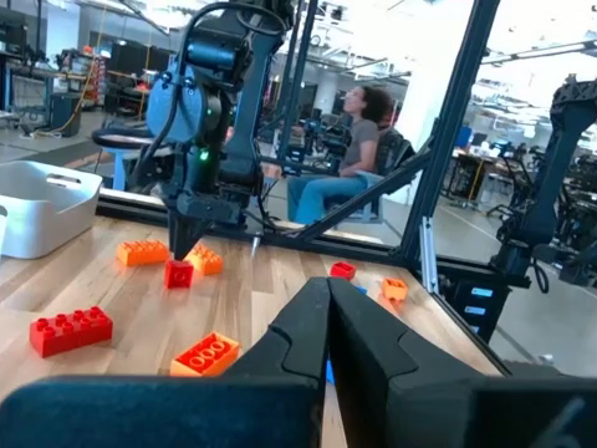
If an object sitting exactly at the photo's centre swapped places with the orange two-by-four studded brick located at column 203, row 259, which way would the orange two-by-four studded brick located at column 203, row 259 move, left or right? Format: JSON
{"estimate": "right"}
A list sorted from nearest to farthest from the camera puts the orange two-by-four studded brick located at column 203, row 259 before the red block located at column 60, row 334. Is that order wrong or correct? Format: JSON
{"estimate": "wrong"}
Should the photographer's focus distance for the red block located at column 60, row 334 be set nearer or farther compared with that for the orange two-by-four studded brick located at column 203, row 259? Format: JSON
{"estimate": "nearer"}
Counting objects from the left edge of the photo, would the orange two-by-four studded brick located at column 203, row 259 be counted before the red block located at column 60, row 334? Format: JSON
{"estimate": "no"}
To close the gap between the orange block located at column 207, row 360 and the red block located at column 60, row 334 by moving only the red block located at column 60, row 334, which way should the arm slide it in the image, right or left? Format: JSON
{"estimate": "right"}
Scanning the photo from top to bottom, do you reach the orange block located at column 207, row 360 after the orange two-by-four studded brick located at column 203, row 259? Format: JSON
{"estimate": "yes"}
